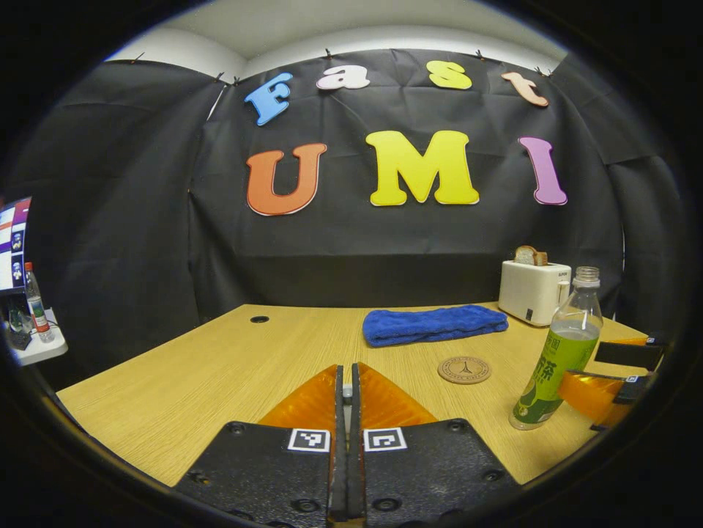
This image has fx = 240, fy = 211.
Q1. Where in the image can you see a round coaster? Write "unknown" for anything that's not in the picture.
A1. <465, 369>

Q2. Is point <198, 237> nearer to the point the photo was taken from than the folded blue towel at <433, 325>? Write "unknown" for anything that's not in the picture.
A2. No

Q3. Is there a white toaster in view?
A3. Yes

